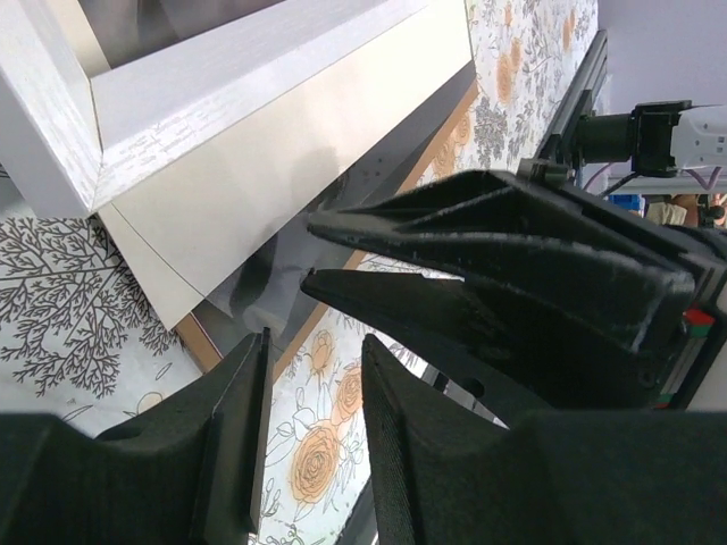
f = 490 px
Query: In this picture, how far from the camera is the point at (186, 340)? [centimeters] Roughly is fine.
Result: 16 cm.
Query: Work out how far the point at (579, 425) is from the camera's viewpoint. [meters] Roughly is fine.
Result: 0.04 m.
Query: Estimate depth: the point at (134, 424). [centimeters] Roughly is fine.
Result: 8 cm.
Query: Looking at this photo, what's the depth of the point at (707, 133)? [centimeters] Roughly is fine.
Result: 56 cm.
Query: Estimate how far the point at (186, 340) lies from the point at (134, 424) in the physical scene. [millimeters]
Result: 93 mm.
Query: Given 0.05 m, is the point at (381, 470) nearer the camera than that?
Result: No.
